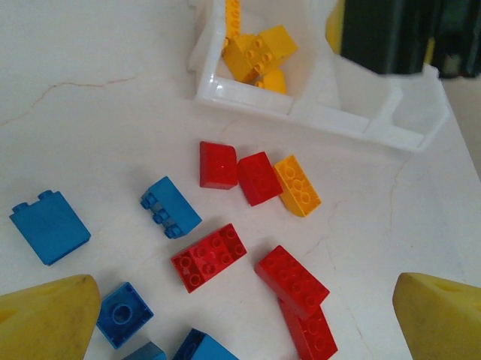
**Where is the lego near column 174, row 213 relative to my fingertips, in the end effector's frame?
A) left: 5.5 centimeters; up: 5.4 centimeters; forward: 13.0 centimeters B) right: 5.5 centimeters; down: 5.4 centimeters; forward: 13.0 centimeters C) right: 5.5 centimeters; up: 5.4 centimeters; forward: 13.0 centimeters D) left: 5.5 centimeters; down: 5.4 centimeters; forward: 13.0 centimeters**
D

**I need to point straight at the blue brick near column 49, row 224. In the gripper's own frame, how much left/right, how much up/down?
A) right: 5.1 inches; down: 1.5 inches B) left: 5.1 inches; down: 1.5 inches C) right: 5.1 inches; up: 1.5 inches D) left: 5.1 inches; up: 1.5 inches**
B

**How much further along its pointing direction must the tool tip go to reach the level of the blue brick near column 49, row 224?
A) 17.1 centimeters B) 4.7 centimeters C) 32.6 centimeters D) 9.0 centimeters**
D

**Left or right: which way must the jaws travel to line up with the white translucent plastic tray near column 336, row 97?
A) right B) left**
A

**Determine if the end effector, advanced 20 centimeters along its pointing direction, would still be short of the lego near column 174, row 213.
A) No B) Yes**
A

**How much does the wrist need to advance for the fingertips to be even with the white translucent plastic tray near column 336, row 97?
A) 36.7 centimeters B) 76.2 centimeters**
A

